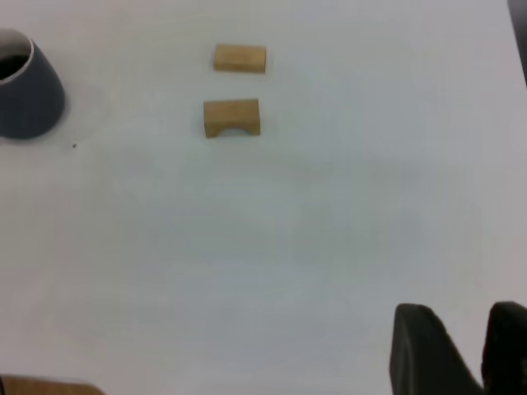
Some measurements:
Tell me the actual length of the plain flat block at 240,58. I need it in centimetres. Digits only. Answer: 7
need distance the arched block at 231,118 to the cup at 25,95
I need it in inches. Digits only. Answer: 9
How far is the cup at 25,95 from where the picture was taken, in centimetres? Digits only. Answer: 54
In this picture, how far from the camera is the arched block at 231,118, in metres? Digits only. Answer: 0.57
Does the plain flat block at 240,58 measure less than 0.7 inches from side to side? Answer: no
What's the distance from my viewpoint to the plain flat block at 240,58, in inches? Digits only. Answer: 25
